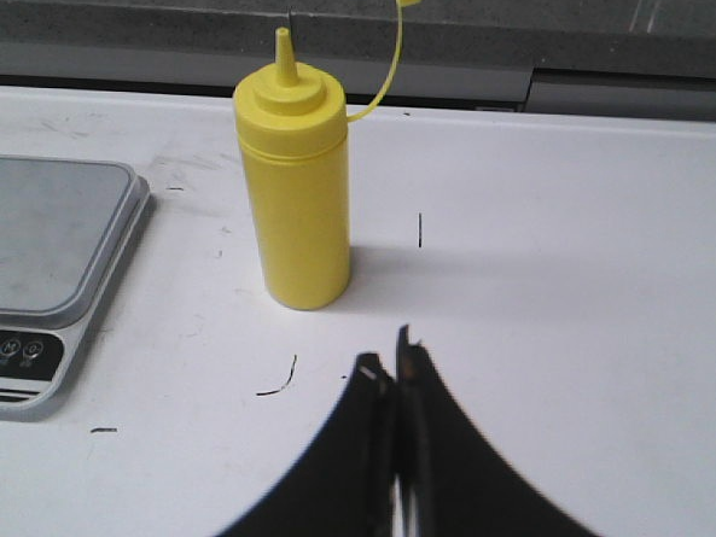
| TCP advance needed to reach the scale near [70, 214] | 0.305 m |
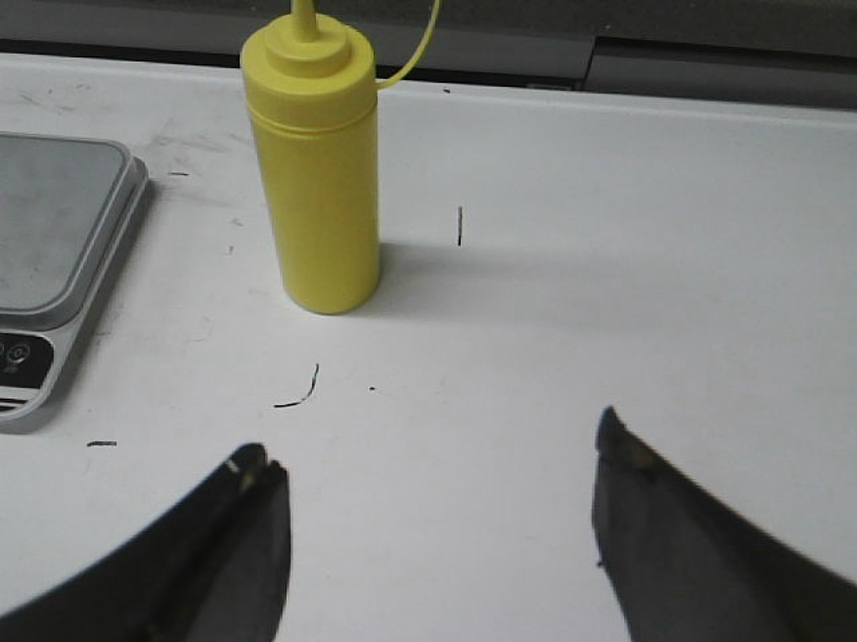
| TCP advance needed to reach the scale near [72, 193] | 0.313 m |
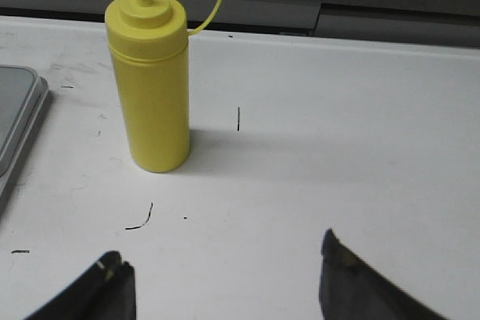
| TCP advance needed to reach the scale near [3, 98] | 0.312 m |
